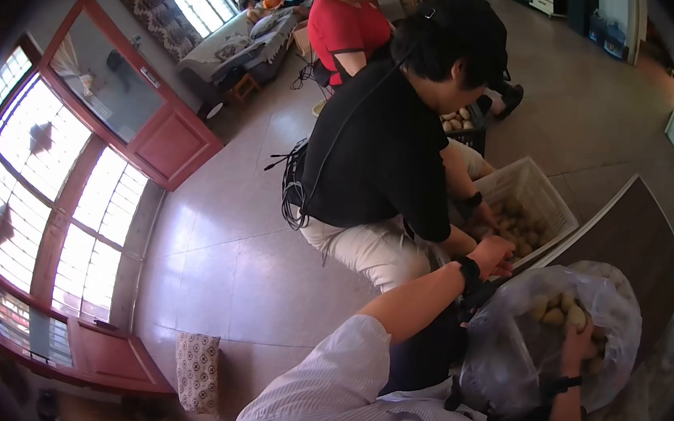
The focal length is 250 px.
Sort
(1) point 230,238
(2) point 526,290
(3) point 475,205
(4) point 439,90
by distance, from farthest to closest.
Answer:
(1) point 230,238 > (3) point 475,205 > (2) point 526,290 > (4) point 439,90

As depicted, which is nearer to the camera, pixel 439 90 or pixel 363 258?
pixel 439 90

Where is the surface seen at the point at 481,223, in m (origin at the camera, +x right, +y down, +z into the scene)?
(0.504, 0.039, 0.771)

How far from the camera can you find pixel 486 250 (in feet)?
1.369

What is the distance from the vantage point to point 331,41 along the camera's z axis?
0.874 meters

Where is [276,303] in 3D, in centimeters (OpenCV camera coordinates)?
(-29.9, 45.0, 114.3)

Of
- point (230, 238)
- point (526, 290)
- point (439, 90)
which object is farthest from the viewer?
point (230, 238)

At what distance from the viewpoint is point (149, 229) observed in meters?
2.017

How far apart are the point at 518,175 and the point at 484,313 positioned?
22.59 inches

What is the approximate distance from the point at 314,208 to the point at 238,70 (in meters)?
2.422

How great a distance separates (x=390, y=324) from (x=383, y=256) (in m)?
0.205

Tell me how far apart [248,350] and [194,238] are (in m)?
0.990

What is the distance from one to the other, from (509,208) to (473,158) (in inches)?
11.77

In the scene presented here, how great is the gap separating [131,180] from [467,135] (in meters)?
2.927

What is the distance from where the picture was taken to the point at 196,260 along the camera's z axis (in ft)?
5.032

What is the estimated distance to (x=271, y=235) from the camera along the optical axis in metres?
1.375

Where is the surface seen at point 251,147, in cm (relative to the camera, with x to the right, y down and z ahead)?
(-71.0, -52.6, 194.0)

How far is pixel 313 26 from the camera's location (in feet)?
2.870

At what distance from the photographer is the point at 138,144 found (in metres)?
1.710

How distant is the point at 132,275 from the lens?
5.510 feet

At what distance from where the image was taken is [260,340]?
1085mm

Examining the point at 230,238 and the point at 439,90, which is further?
the point at 230,238
